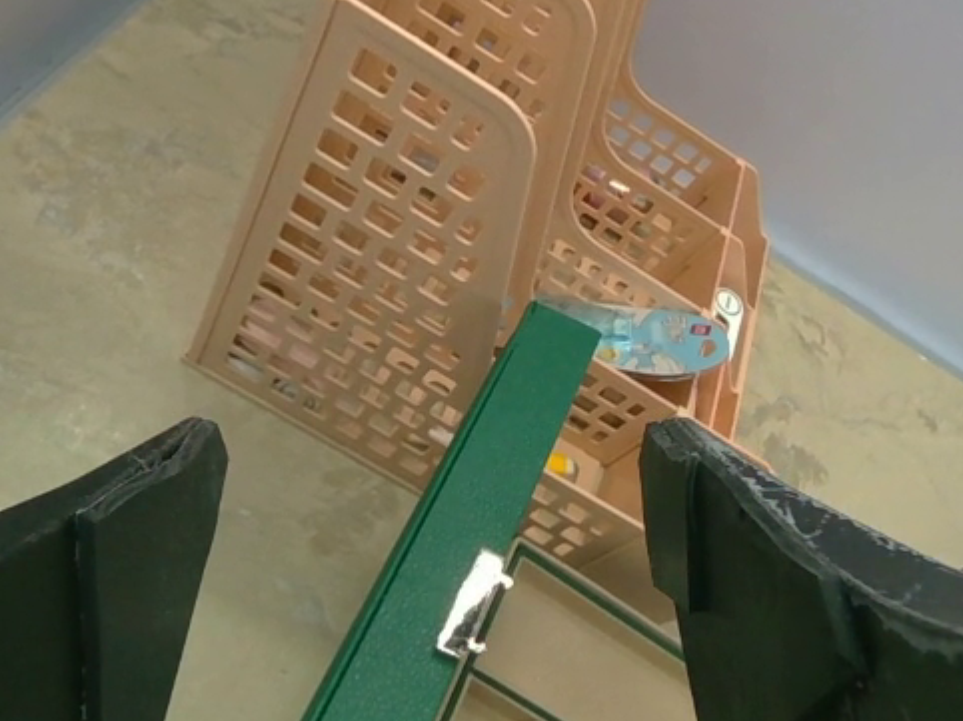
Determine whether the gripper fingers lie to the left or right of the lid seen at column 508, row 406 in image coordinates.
left
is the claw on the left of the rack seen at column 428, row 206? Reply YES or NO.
NO.
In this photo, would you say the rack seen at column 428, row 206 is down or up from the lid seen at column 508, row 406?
up
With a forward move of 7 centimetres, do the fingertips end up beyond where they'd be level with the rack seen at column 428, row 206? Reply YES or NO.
NO.
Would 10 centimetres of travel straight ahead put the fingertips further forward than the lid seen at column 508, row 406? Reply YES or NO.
YES.
